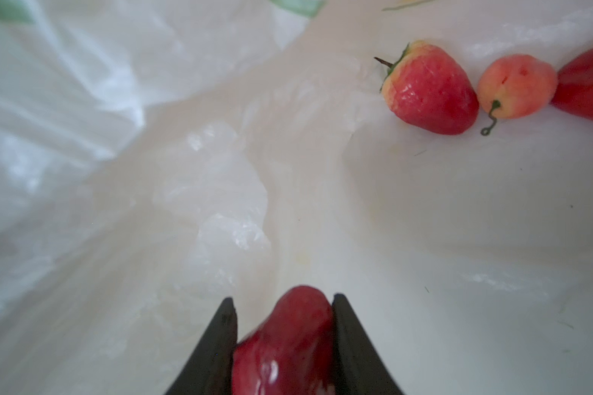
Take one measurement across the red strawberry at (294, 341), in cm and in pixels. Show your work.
Actual span ≈ 2.7 cm
Endpoints: (241, 341), (333, 341)
Apparent span = 333 - 241 = 92 px
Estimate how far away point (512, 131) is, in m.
0.18
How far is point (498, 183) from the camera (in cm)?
17.9
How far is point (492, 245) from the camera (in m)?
0.17
